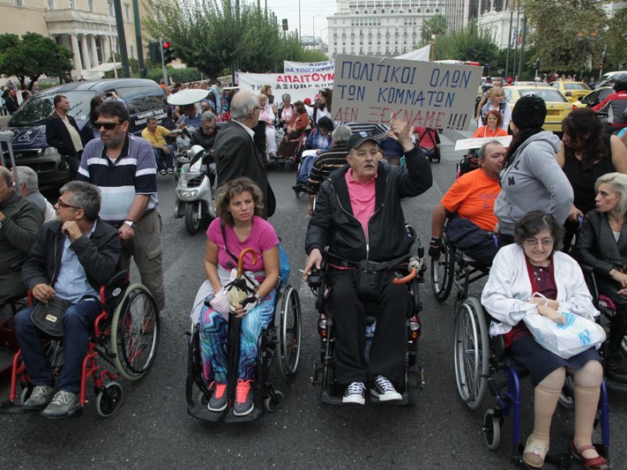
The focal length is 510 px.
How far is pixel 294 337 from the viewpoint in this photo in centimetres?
375

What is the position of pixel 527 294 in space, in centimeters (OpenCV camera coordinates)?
(129, 36, 307)

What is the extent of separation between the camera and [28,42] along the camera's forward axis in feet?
106

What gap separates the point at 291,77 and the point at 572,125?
12.8 meters

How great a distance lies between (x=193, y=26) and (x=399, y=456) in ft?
87.5

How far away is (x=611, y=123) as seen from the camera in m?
6.88

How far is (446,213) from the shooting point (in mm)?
4523

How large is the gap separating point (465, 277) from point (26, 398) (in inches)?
129

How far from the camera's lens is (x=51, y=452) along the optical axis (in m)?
2.99

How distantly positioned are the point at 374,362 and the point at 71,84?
35.3 ft

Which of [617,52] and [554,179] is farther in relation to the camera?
[617,52]

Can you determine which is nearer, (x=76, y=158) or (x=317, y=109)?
(x=76, y=158)

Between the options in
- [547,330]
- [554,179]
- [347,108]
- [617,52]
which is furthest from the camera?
[617,52]

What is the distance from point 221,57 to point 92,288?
2520 cm

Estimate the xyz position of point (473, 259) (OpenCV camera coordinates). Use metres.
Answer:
(1.32, 0.20, 4.19)

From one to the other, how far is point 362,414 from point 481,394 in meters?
0.76

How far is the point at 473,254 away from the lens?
13.6ft

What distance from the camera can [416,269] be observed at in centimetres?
331

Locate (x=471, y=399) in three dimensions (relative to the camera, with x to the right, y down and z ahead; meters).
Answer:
(1.00, 1.04, 3.22)

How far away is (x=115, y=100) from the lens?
412cm

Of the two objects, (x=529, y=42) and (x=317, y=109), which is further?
(x=529, y=42)

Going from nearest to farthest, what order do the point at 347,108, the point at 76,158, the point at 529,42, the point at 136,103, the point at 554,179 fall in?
the point at 554,179 < the point at 347,108 < the point at 76,158 < the point at 136,103 < the point at 529,42

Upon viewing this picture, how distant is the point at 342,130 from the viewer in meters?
6.24
